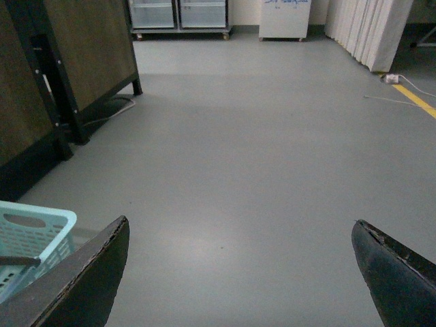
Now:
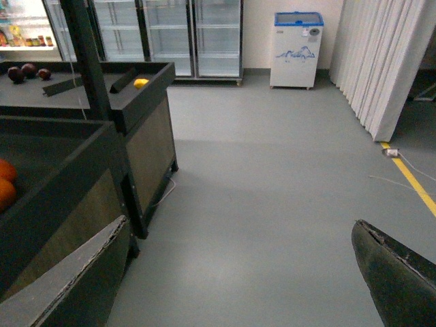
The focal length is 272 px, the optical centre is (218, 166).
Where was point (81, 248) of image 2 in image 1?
on the gripper
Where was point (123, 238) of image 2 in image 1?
on the gripper
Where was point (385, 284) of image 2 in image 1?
on the gripper
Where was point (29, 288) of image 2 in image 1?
on the gripper
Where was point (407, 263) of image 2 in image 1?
on the gripper
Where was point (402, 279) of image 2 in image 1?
on the gripper
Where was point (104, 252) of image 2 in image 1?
on the gripper
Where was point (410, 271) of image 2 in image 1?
on the gripper
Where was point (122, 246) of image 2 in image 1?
on the gripper
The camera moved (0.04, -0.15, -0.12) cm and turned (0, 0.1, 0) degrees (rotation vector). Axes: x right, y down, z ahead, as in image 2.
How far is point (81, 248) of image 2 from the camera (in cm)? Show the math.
In image 1: it moves with the camera, so can't triangulate
Depth ≈ 8.0 cm
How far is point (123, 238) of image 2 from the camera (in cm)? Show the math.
In image 1: it moves with the camera, so can't triangulate
Depth ≈ 9.4 cm
